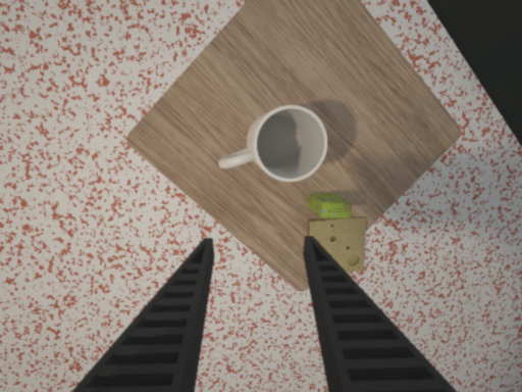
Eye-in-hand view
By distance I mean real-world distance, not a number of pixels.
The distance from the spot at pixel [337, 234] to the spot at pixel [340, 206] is 75 millimetres.
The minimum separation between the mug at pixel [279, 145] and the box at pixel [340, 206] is 45 millimetres.
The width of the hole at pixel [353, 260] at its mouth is 18 millimetres.
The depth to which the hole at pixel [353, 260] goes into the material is 6 millimetres.
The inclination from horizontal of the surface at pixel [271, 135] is 0 degrees.
